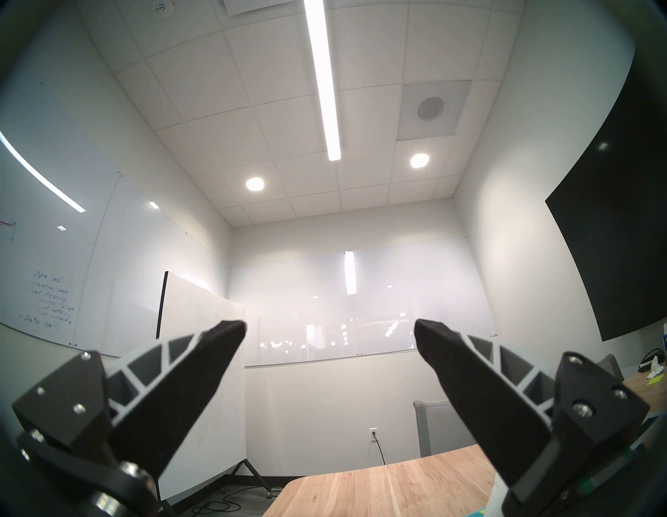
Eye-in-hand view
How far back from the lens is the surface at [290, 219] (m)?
Estimated at 3.5 m.

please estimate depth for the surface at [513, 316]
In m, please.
2.2 m, roughly.

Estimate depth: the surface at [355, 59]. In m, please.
It's about 1.7 m away.

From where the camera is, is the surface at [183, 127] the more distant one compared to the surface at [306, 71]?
yes

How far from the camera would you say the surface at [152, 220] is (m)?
Roughly 1.9 m.

